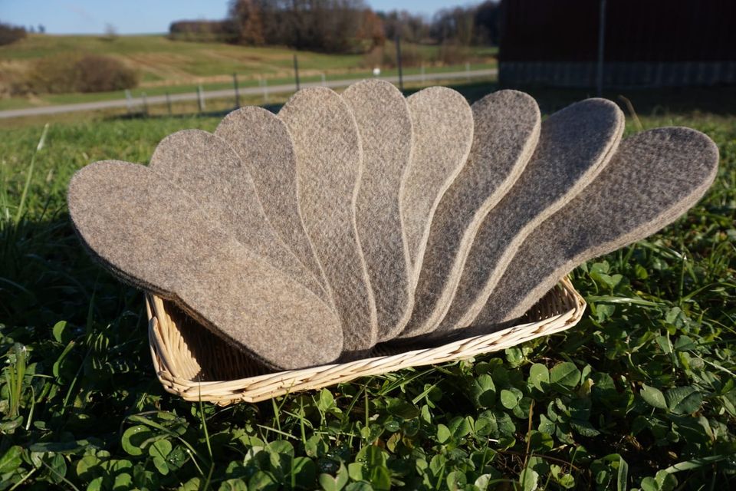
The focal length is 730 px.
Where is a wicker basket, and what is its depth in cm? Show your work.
Location: (253, 382)
Edges: (155, 367), (578, 321)
Size in pixels = sqrt((578 - 155)^2 + (367 - 321)^2) = 425 px
True size: about 35.3 cm
Depth = focal length * true size / size in pixels = 730 * 35.3 / 425 = 60.6 cm
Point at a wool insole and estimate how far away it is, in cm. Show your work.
Location: (198, 265)
Edges: (72, 179), (334, 359)
Size in pixels = sqrt((334 - 72)^2 + (359 - 179)^2) = 318 px
True size: about 26.7 cm
Depth = focal length * true size / size in pixels = 730 * 26.7 / 318 = 61.3 cm
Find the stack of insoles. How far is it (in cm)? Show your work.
Location: (381, 213)
Edges: (87, 245), (712, 176)
Size in pixels = sqrt((712 - 87)^2 + (245 - 176)^2) = 629 px
True size: about 55.7 cm
Depth = focal length * true size / size in pixels = 730 * 55.7 / 629 = 64.6 cm
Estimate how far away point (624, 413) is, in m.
0.602
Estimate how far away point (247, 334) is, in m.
0.606
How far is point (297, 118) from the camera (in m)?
0.693
